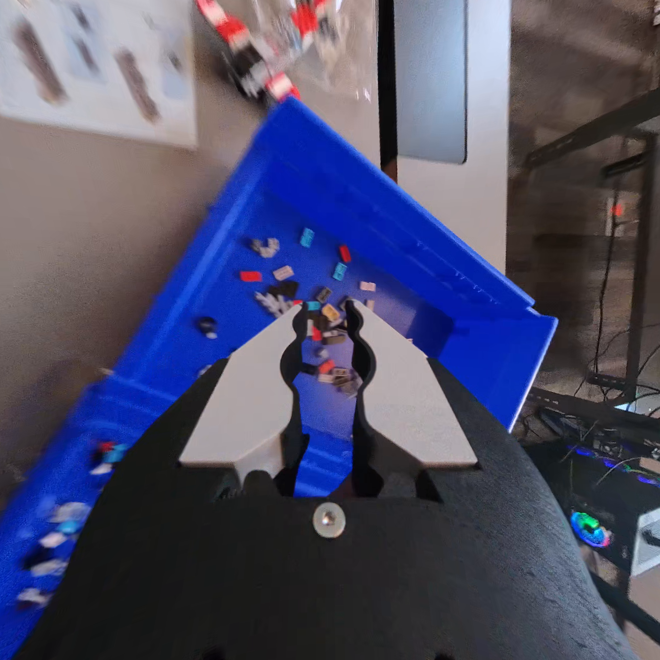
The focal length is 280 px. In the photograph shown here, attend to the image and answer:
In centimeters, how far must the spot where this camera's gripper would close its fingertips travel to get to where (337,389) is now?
16.0

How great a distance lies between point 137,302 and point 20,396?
0.11 meters

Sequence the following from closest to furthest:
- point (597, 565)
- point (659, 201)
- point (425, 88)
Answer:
1. point (425, 88)
2. point (659, 201)
3. point (597, 565)

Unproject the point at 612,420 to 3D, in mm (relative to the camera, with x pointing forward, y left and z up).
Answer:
(1105, -1126, -361)

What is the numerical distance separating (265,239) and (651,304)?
5.361 ft

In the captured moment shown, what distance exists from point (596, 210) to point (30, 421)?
225.3 centimetres

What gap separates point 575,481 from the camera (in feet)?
4.02

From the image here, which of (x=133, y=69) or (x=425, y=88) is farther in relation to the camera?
(x=425, y=88)

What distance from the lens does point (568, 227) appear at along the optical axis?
1.46m

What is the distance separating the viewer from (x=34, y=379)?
0.698 feet

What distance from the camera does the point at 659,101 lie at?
36.90 inches

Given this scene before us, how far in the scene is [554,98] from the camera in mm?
1366

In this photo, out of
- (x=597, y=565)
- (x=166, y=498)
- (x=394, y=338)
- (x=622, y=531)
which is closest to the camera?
(x=166, y=498)

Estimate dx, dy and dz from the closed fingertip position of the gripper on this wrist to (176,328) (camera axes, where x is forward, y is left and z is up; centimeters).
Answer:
(8.4, 13.0, -1.3)

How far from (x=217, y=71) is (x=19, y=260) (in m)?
0.22

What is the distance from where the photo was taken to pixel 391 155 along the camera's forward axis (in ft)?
1.00

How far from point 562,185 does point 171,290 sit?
1.93 metres

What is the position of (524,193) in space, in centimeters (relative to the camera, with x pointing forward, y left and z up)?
(134.4, -94.5, 66.5)

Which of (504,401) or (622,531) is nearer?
(504,401)

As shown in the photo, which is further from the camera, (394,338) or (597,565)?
(597,565)

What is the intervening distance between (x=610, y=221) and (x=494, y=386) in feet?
6.69

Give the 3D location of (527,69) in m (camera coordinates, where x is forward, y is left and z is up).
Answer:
(1.298, -0.926, 1.222)

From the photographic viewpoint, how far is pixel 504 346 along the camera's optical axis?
273 mm

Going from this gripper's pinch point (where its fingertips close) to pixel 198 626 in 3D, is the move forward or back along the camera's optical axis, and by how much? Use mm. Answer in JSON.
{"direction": "back", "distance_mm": 114}

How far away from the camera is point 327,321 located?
0.911 feet

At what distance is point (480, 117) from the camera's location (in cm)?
32.7

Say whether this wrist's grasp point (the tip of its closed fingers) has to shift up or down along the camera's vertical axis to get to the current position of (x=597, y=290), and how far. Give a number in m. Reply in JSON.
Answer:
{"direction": "up", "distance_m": 0.211}
